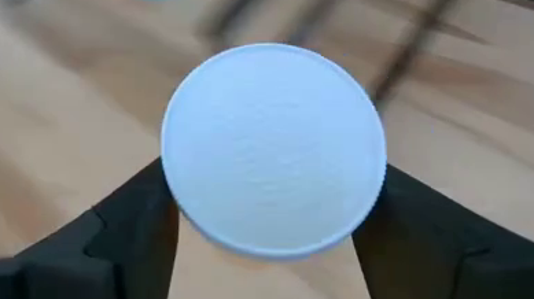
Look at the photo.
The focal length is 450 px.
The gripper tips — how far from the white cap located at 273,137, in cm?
2.1

